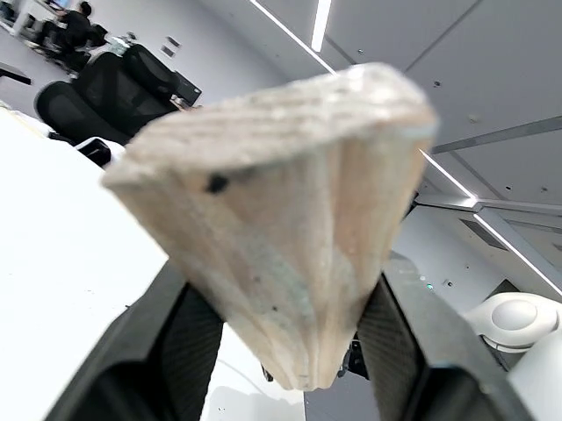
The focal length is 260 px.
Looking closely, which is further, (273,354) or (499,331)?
(499,331)

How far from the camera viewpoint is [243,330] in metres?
0.08

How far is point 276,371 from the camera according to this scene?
104 millimetres

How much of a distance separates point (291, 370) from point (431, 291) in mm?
61

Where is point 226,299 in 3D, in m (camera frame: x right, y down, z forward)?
(-0.015, 0.018, 0.066)

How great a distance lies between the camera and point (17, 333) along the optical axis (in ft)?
0.78

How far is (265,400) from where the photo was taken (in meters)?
0.38

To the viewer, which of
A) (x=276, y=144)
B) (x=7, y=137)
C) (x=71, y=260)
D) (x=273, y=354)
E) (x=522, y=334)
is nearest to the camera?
(x=276, y=144)

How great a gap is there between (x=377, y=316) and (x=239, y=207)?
45 millimetres

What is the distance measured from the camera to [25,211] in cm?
36.0

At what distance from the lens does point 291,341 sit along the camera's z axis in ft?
0.26

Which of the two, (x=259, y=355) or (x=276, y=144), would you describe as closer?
(x=276, y=144)

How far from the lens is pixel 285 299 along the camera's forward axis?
0.206ft

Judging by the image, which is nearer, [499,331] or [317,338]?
[317,338]

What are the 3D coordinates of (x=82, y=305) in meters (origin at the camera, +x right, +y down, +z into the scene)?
(-0.236, 0.088, 0.308)

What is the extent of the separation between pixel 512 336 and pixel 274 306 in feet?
1.05

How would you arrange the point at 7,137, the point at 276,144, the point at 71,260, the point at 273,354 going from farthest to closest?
the point at 7,137
the point at 71,260
the point at 273,354
the point at 276,144

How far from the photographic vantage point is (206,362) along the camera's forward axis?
0.07m

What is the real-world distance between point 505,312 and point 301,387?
289 mm

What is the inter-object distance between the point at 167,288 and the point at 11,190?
0.48 metres

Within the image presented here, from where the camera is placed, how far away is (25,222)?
1.132 feet

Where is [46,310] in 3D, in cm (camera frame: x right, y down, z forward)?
(-24.8, 8.4, 27.5)
